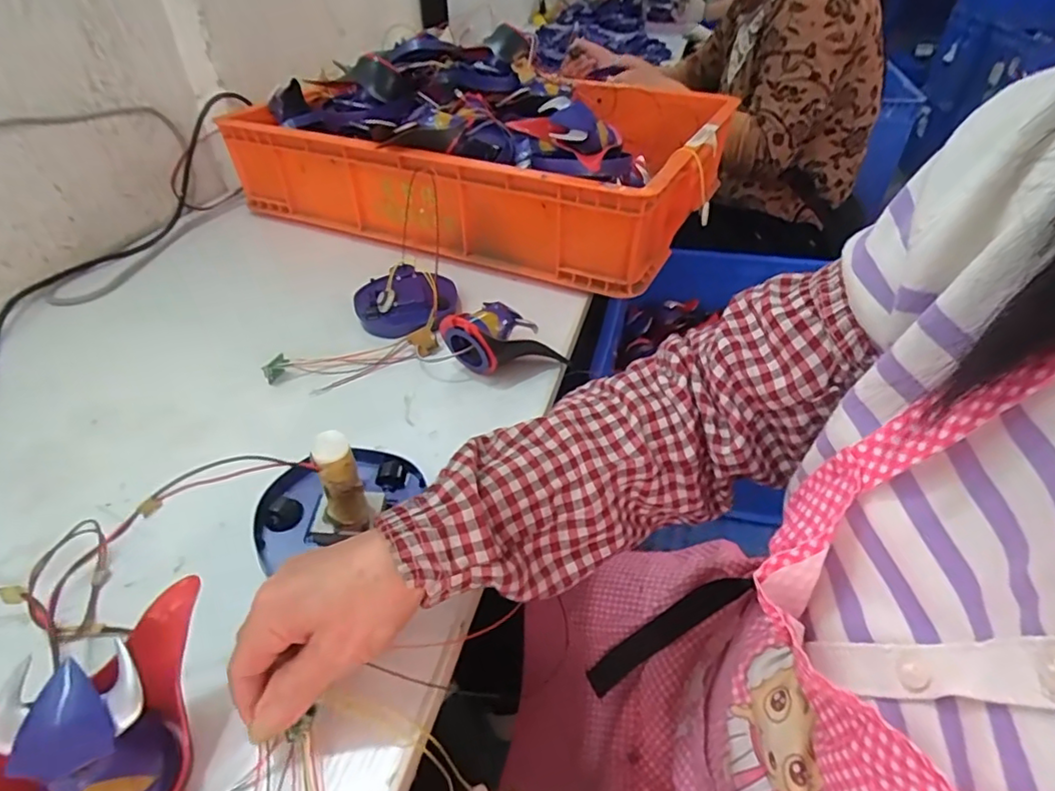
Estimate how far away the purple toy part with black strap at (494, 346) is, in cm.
53.1
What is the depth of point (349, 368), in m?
0.525
